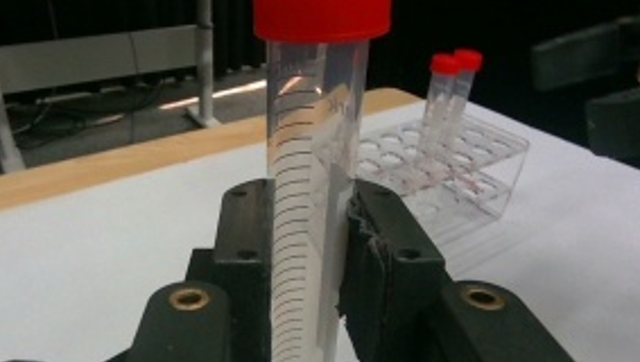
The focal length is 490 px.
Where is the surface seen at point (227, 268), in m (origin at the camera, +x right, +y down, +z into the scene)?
(-0.014, 0.013, 0.073)

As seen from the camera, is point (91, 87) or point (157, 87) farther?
point (157, 87)

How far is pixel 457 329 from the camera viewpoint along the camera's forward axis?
67 millimetres

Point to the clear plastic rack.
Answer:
(446, 166)

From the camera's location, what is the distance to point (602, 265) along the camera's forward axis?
0.40 metres

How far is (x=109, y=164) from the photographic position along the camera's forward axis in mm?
491

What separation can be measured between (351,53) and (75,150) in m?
1.85

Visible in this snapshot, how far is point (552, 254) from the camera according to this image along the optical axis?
16.03 inches

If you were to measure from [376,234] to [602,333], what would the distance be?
12.47 inches

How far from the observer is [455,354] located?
67 millimetres

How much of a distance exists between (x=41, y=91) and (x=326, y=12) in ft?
7.31

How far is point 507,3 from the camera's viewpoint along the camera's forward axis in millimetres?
1118

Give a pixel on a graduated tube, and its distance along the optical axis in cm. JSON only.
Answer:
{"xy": [313, 193], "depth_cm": 8.4}

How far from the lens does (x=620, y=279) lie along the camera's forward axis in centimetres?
38.9

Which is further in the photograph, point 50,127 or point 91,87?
point 91,87

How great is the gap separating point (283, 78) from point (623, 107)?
164 millimetres

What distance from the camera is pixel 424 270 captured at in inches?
3.00

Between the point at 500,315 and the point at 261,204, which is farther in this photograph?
the point at 261,204

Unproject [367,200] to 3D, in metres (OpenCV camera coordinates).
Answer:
(0.009, 0.004, 0.097)
